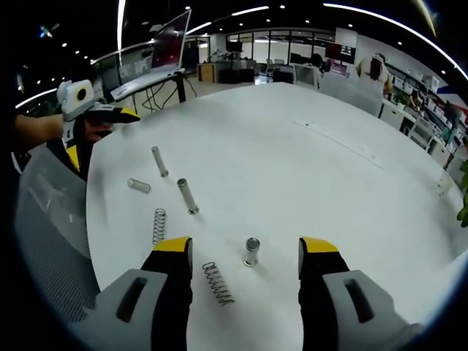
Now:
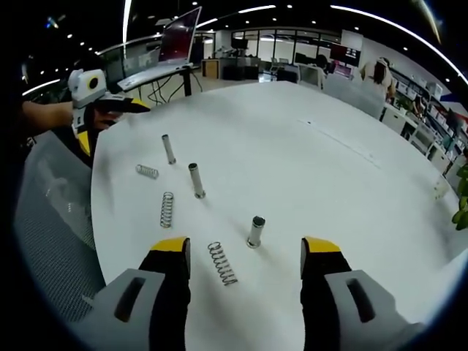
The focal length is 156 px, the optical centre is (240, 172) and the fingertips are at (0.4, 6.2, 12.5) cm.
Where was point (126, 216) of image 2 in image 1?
[120, 233]
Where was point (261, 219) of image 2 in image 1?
[255, 242]
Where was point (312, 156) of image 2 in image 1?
[311, 160]
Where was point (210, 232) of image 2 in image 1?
[205, 249]
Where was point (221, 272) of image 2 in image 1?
[217, 292]
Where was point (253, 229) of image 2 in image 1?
[248, 252]
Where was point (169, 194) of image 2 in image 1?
[161, 211]
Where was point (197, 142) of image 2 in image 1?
[190, 152]
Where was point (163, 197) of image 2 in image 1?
[155, 213]
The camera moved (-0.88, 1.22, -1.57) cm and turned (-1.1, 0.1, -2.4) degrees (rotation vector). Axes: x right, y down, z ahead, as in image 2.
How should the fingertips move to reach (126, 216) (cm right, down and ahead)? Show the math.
In image 1: (120, 233)
Lens distortion: too large to triangulate
Estimated depth ≈ 18.4 cm
Right of the camera ≈ -17.5 cm
Down from the camera ≈ 6.8 cm
From the fingertips = (right, down, depth) - fingertips = (-17.5, 6.8, 18.4) - (0.4, 6.2, 12.5) = (-17.9, 0.6, 5.9) cm
Between the fingers? no
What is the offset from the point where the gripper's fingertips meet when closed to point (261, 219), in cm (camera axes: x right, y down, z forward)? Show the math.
In image 1: (255, 242)
Lens distortion: too large to triangulate
Estimated depth ≈ 13.5 cm
Right of the camera ≈ 1.9 cm
Down from the camera ≈ 4.2 cm
From the fingertips = (right, down, depth) - fingertips = (1.9, 4.2, 13.5) - (0.4, 6.2, 12.5) = (1.5, -2.0, 1.0) cm
Between the fingers? no
